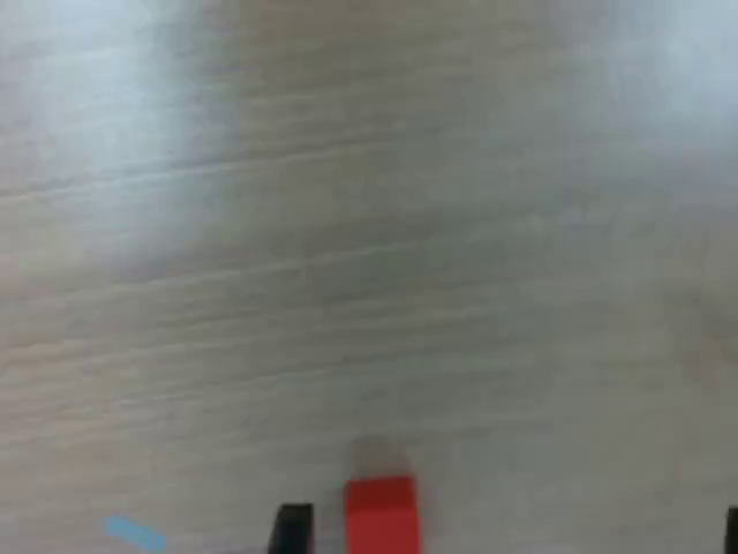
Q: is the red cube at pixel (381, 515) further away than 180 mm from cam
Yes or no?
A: Yes
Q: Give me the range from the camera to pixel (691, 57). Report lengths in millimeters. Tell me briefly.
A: Approximately 247 mm.
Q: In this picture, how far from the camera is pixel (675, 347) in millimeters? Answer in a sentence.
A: The depth is 261 mm.
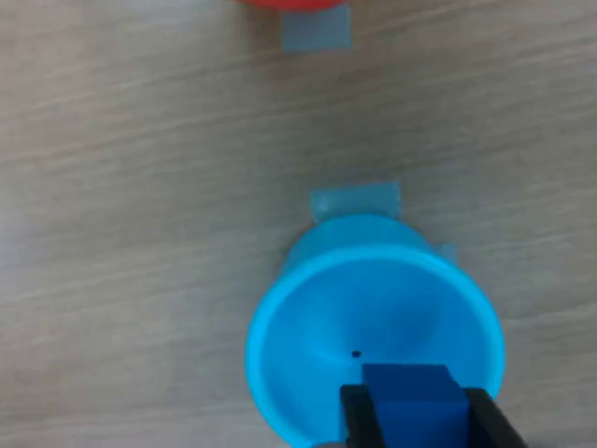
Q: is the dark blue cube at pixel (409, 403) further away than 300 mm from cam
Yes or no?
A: No
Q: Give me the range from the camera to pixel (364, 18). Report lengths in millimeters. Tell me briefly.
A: Approximately 257 mm.
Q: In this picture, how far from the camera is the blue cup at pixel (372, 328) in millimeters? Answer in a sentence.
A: The depth is 298 mm.
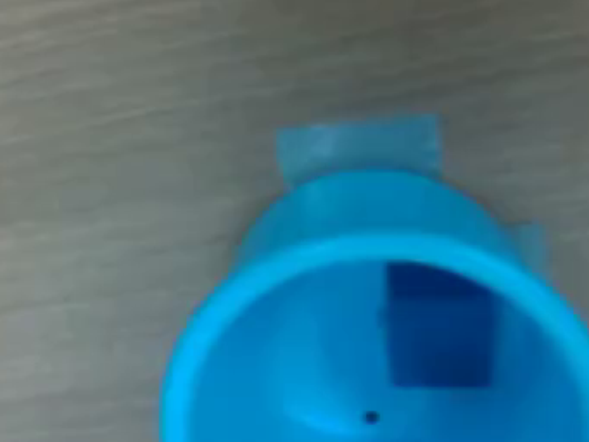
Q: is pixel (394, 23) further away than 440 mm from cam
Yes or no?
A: No
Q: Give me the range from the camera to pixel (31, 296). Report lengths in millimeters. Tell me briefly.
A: Approximately 311 mm.
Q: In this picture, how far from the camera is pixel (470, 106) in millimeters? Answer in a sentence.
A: The depth is 284 mm.
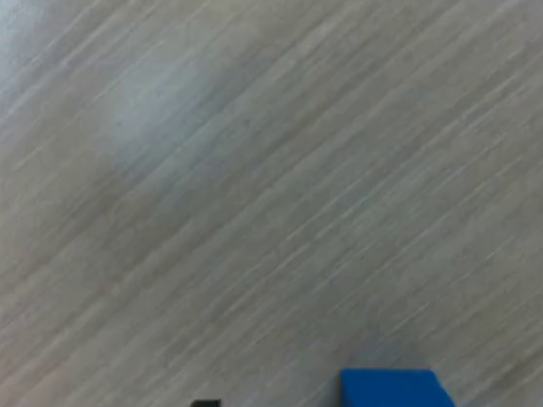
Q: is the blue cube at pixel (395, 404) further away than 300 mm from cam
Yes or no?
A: No
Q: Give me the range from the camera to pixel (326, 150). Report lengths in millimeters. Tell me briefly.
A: Approximately 161 mm.
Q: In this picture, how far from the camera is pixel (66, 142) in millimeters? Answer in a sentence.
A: The depth is 162 mm.
